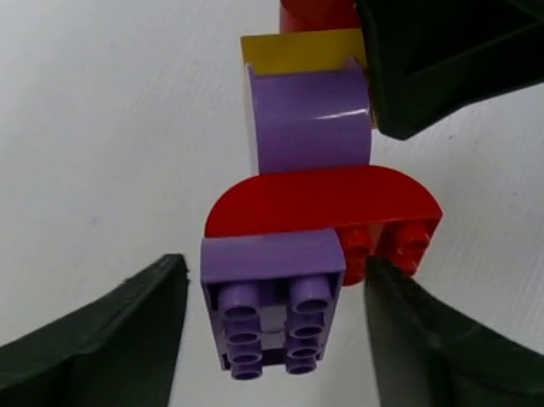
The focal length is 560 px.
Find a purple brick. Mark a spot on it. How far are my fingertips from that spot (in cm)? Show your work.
Where the fingertips would meet: pixel (272, 267), depth ≈ 14.9 cm
Purple brick: pixel (272, 284), depth ≈ 12.9 cm
Ahead = object depth - fingertip depth = 12.9 - 14.9 = -2.0 cm
Right of the fingertips ≈ 0.1 cm
Down from the fingertips ≈ 0.2 cm
Straight-line distance = sqrt(ahead^2 + right^2 + down^2) = sqrt((-2.0)^2 + 0.1^2 + 0.2^2) = 2.0 cm
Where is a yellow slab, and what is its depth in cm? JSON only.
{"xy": [316, 50], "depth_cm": 16.8}
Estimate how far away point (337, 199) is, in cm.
14.6
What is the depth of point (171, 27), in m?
0.389
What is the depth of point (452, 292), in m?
0.315
